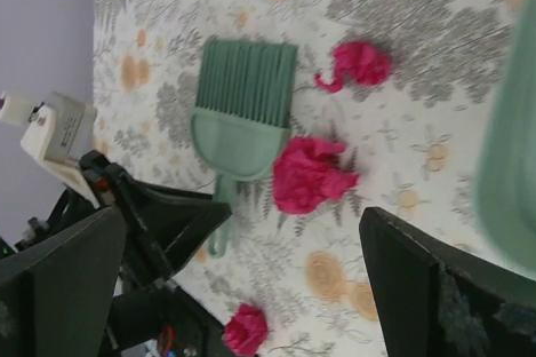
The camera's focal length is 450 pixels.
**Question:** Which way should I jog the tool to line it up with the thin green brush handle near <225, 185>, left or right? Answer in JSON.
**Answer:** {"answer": "left"}

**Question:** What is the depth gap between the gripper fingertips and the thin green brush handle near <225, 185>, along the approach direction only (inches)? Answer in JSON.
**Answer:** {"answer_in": 6.8}

